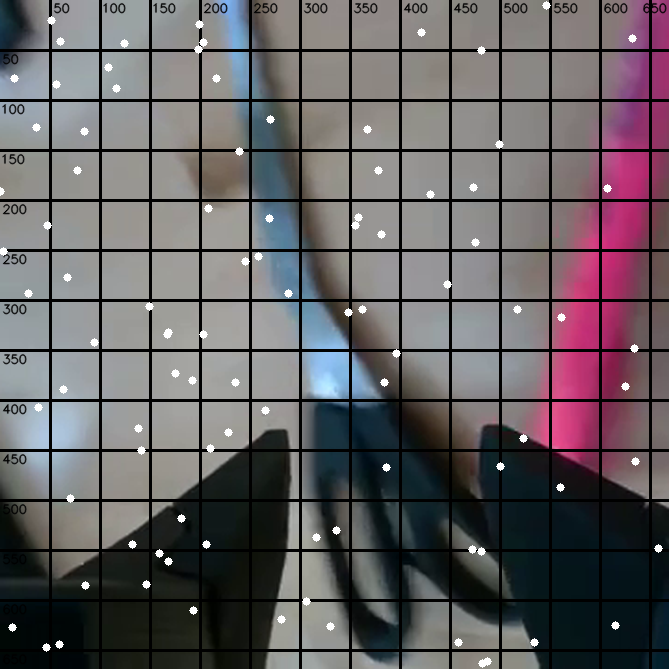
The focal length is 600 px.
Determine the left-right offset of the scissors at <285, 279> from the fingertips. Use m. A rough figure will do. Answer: Should be 0.02 meters to the left.
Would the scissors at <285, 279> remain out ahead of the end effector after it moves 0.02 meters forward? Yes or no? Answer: Yes.
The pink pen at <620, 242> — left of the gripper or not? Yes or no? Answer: No.
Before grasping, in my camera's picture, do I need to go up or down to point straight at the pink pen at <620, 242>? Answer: Up, toward the pink pen at <620, 242>.
